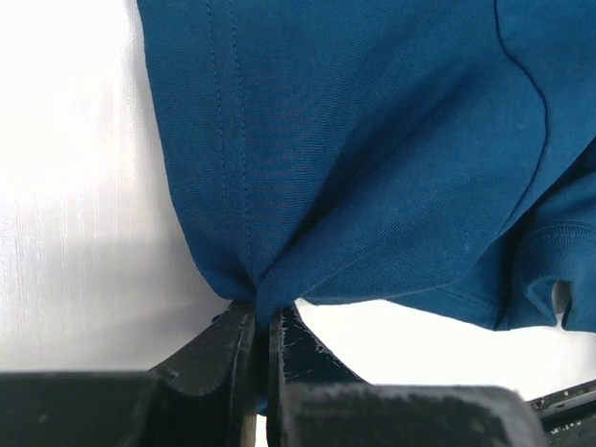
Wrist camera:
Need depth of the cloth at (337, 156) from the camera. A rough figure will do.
0.14 metres
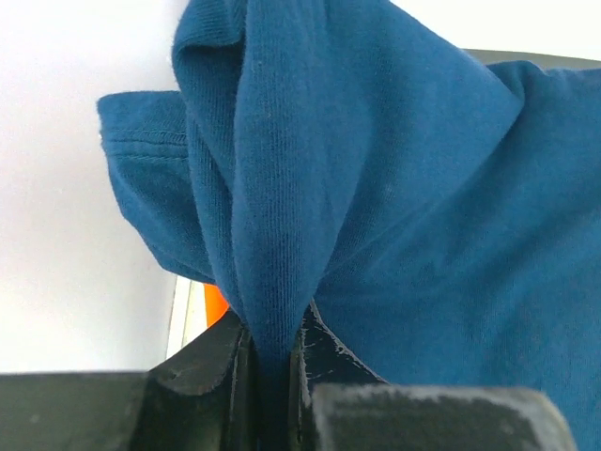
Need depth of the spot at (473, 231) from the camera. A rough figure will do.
0.17 metres
